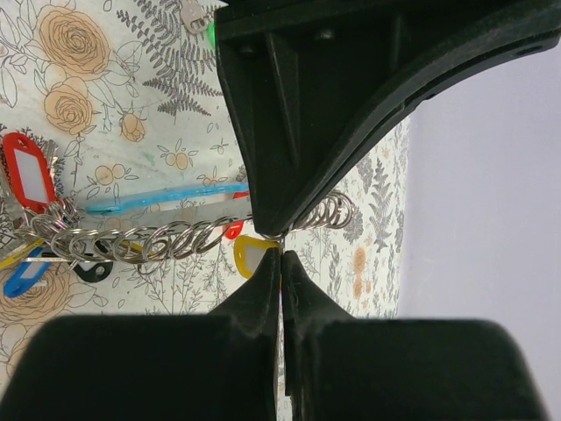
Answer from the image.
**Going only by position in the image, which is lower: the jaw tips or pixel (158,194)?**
the jaw tips

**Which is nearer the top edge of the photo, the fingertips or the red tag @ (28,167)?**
the red tag @ (28,167)

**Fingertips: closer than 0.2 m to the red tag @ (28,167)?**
yes

